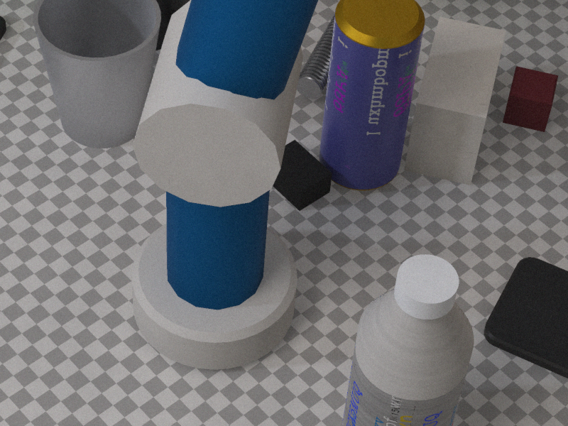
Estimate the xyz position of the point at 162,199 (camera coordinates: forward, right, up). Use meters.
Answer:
(0.934, -0.077, 0.009)

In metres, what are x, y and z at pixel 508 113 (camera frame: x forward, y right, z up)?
(0.985, 0.151, 0.067)

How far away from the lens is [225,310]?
838mm

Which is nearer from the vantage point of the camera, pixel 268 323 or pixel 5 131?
pixel 268 323

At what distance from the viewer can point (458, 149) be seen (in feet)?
3.07

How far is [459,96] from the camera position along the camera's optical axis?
0.92 meters

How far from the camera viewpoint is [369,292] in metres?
0.90

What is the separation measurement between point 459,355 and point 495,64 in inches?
10.66

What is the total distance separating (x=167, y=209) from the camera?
800 millimetres

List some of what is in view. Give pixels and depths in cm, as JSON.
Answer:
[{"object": "cube", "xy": [530, 99], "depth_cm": 97.1}, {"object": "cup", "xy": [99, 84], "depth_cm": 90.2}]

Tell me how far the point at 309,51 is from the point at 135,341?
272mm

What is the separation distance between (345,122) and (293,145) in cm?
5.5

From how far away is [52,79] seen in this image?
0.92 meters

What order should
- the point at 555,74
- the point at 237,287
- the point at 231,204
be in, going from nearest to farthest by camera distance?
the point at 231,204 < the point at 237,287 < the point at 555,74

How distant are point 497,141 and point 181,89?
1.109 ft

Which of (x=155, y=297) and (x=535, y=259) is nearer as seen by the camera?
(x=155, y=297)

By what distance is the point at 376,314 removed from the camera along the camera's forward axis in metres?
0.73

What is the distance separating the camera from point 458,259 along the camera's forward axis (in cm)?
91.6
